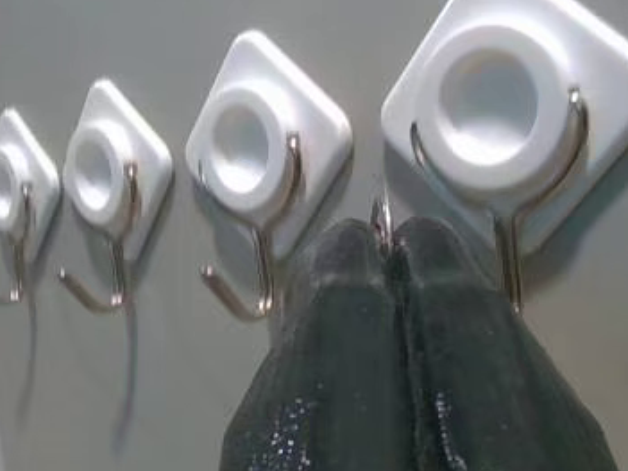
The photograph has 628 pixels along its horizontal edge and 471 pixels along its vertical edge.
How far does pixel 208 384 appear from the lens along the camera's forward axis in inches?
7.31

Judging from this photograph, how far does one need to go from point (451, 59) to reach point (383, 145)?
0.085 feet

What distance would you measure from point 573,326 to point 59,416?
17.9 cm

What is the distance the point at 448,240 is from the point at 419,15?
53mm

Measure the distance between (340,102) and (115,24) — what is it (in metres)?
0.077

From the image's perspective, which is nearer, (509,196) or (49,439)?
(509,196)

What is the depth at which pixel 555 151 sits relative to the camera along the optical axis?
0.362 feet

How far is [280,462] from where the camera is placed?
0.195 ft

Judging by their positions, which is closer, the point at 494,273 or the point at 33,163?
the point at 494,273

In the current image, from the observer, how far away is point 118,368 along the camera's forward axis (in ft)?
0.698

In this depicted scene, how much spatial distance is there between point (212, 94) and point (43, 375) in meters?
0.130

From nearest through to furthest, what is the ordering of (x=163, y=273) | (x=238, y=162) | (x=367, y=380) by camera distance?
(x=367, y=380), (x=238, y=162), (x=163, y=273)

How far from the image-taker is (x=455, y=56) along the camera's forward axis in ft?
0.388

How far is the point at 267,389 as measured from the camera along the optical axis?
0.066 metres

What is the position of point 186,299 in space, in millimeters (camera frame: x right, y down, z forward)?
(-32, 16, 188)

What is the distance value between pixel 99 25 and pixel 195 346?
0.089m

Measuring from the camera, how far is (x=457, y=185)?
0.121 metres

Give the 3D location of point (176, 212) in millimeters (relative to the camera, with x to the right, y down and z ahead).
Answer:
(-35, -6, 185)

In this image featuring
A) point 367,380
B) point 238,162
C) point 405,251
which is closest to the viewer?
point 367,380

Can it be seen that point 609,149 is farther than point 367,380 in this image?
Yes

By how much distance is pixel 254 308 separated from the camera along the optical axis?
17.0 cm

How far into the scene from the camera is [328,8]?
0.144 m

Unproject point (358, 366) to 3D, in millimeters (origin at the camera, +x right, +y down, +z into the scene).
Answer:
(4, 12, 66)
